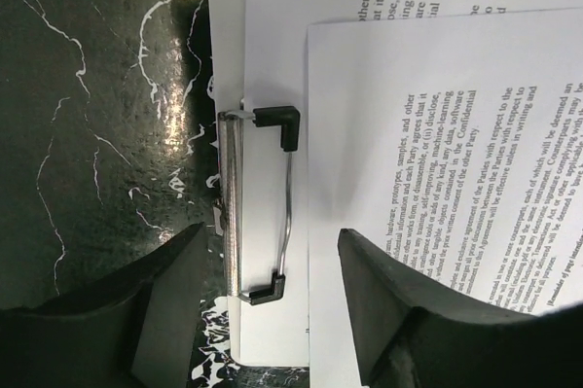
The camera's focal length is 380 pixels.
What distance is the printed sheets located at (x=434, y=194) from the camera at?
(a) 12.0 inches
(b) 6.1 inches
(c) 3.1 inches
(b) 6.1 inches
What distance is the bare board located at (x=234, y=334) from the camera at?
(a) 28.0 inches
(b) 4.3 inches
(c) 15.0 inches
(d) 8.1 inches
(d) 8.1 inches
How far left/right must the TCP travel to sit in line with the printed sheets located at (x=434, y=194)?
(a) 2.6 inches to the right
(b) 2.6 inches to the left
(a) 2.6 inches to the right
For the next grasp on the bare board located at (x=234, y=334), shift left or shift right?
(a) left
(b) right
(a) left
